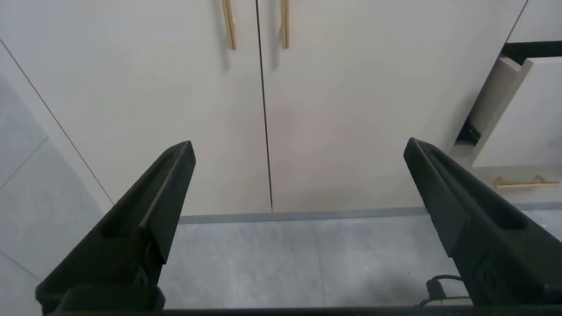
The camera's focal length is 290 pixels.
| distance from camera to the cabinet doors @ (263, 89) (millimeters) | 498 |
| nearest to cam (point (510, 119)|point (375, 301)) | point (510, 119) |
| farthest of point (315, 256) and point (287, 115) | point (315, 256) |
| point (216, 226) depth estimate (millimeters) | 823 |
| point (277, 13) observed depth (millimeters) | 415 |
